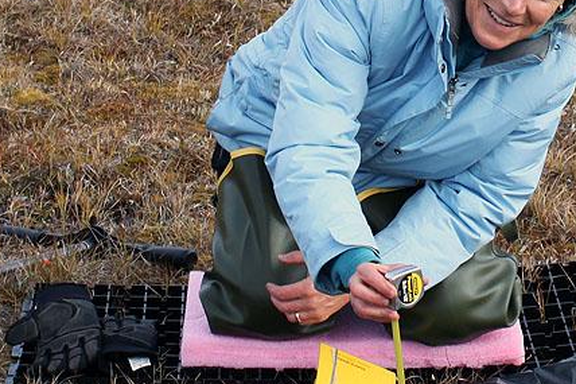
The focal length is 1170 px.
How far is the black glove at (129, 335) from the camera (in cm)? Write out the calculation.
Edges: (102, 338), (157, 338)
True size ≈ 15.2 cm
Apparent size = 157 - 102 = 55 px
Distance from the camera = focal length · true size / apparent size = 1170 · 15.2 / 55 = 323.3 cm
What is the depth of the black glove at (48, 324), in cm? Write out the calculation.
Edges: (5, 335), (102, 335)
True size ≈ 25.8 cm
Apparent size = 102 - 5 = 97 px
Distance from the camera = focal length · true size / apparent size = 1170 · 25.8 / 97 = 311.2 cm
